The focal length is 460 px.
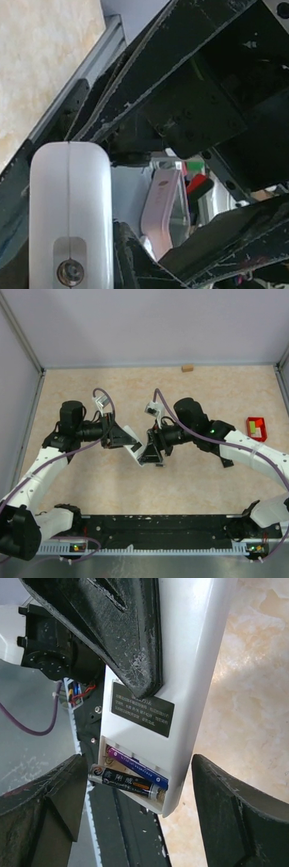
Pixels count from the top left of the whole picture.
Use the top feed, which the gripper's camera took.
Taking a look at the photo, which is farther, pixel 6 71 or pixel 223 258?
pixel 6 71

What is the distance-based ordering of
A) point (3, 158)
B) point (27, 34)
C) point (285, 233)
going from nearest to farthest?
1. point (285, 233)
2. point (3, 158)
3. point (27, 34)

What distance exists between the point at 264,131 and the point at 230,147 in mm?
24

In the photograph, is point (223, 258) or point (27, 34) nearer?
point (223, 258)

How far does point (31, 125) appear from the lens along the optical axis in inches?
21.66

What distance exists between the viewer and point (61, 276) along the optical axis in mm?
88

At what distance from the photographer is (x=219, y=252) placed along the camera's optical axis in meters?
0.187

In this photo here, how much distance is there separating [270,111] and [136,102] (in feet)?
0.173

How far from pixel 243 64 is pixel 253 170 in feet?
0.162

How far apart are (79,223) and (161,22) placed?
0.100m

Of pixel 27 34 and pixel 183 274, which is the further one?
pixel 27 34

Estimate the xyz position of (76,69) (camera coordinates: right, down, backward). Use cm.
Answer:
(-10.2, -10.9, -67.8)

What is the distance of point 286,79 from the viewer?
0.627 feet

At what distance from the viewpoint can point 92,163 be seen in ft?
0.314

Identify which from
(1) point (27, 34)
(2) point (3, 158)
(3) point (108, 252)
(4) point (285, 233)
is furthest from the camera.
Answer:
(1) point (27, 34)

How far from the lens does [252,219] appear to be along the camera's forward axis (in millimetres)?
196

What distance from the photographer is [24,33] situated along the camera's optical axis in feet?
1.768

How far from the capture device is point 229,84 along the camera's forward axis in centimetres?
20.2

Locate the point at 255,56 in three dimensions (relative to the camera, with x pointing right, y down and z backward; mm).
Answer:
(43, -35, -194)

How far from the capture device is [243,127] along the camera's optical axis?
0.198 m

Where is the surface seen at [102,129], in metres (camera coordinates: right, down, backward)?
(-0.017, -0.006, -0.181)

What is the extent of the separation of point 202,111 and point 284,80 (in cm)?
3.5
